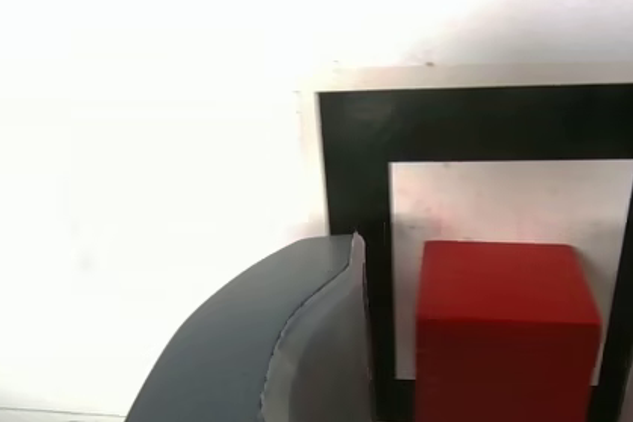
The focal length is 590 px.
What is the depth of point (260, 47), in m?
0.145
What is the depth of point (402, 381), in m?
0.188
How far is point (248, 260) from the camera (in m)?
0.174
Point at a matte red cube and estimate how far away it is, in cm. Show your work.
Pixel: (506, 321)
Edge pixels: (418, 343), (596, 354)
Size in pixels = √((596 − 418)² + (354 − 343)²) = 178 px
Real size ≈ 3.8 cm
Depth = focal length × real size / size in pixels = 590 × 3.8 / 178 = 12.6 cm
